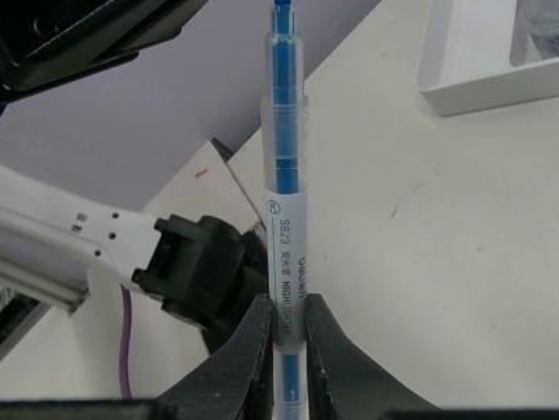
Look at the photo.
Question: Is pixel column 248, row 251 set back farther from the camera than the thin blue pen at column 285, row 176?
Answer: Yep

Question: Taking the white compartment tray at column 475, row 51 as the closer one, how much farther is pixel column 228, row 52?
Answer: 15.5 centimeters

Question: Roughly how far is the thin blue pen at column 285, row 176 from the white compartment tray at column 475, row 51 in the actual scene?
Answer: 48.8 centimeters

